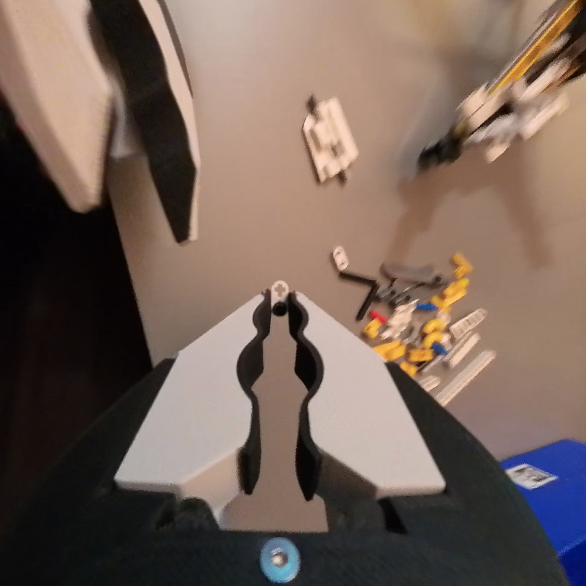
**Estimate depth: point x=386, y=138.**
approx. 25.8 cm

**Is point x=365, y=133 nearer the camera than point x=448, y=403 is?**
yep

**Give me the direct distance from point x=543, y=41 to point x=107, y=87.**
approx. 27.7 cm

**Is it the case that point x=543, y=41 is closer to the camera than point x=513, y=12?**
yep

